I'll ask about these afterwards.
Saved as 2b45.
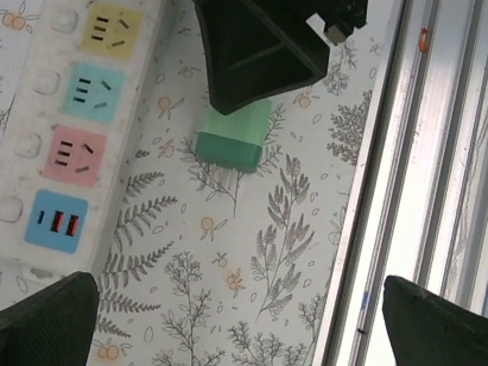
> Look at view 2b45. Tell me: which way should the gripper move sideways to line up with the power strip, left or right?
Left
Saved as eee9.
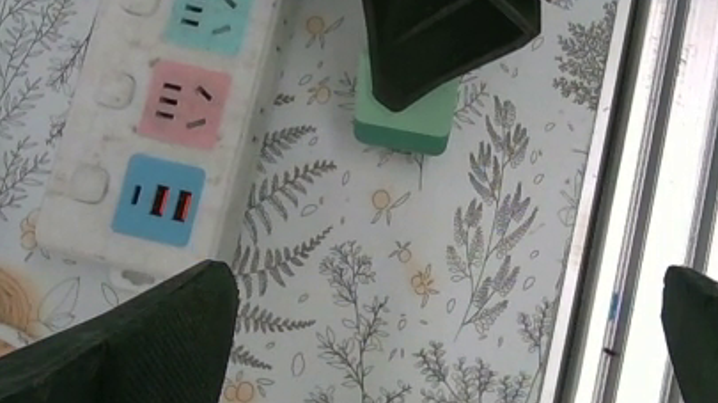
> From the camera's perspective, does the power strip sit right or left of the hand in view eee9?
Left
